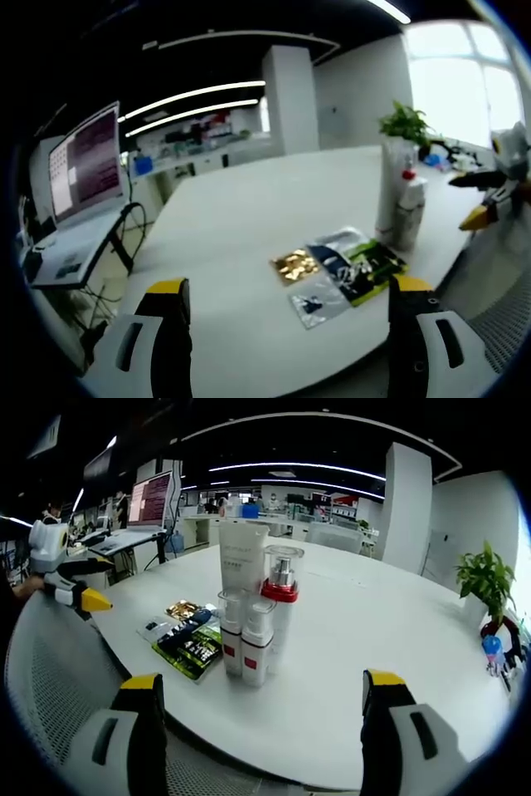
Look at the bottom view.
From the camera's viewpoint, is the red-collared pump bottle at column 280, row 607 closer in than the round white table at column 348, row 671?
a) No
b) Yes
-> b
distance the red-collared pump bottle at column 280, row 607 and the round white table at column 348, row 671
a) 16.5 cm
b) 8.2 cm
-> a
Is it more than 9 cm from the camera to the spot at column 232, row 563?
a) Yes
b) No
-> a
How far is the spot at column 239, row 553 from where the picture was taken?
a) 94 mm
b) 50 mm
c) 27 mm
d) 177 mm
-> d
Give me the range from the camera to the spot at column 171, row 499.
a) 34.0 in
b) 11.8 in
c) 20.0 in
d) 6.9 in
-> c
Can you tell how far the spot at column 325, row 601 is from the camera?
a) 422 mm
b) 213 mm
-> a
